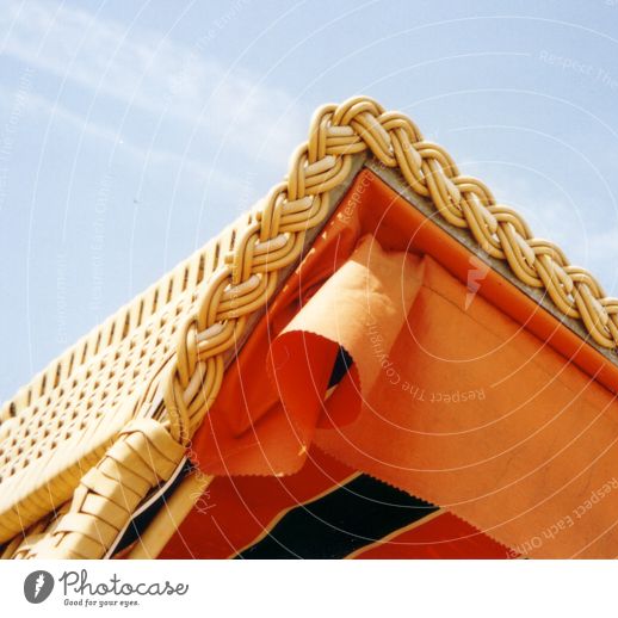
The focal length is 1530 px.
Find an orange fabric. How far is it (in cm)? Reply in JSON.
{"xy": [520, 419], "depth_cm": 161.7}
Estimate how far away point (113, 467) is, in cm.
143.8
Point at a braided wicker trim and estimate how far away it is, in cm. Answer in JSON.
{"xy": [111, 493], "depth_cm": 142.8}
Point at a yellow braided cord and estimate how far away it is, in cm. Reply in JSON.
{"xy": [530, 270], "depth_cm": 158.1}
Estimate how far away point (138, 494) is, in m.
1.45
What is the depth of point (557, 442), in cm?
162.6
